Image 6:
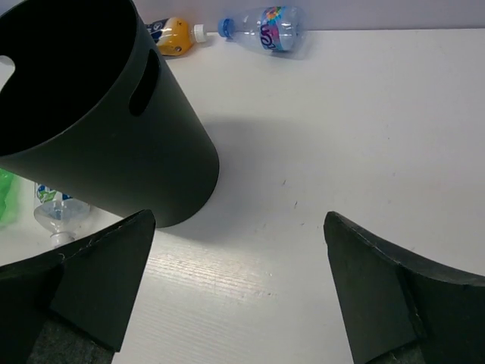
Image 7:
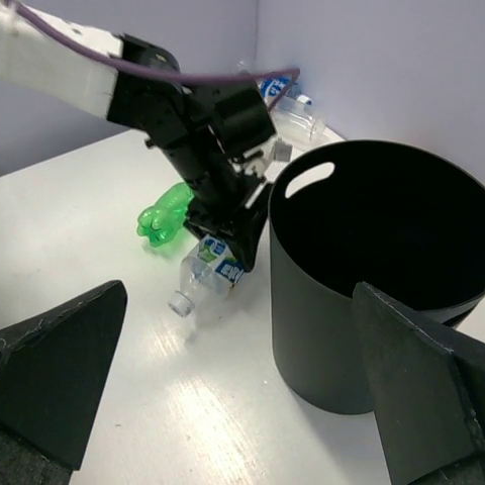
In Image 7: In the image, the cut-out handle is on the right.
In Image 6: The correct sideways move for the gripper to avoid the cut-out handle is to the right.
